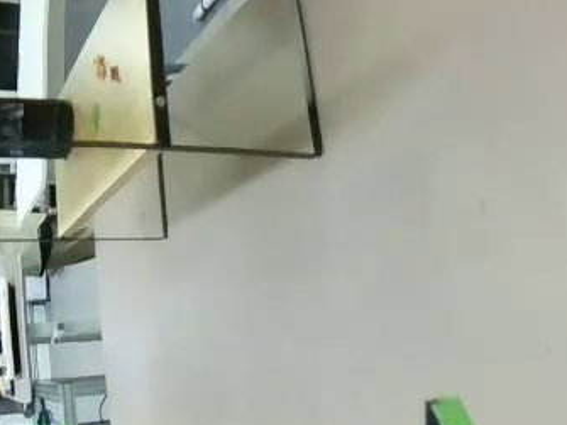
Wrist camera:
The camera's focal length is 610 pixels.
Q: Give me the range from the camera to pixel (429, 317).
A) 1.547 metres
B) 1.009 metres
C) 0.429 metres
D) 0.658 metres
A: C
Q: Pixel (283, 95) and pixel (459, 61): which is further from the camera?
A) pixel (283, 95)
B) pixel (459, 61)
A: A
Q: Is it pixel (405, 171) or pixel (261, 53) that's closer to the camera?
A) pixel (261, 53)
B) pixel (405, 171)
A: B
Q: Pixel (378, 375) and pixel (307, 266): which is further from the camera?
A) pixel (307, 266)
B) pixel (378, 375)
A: A
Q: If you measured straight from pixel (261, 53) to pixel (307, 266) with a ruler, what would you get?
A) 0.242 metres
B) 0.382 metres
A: A
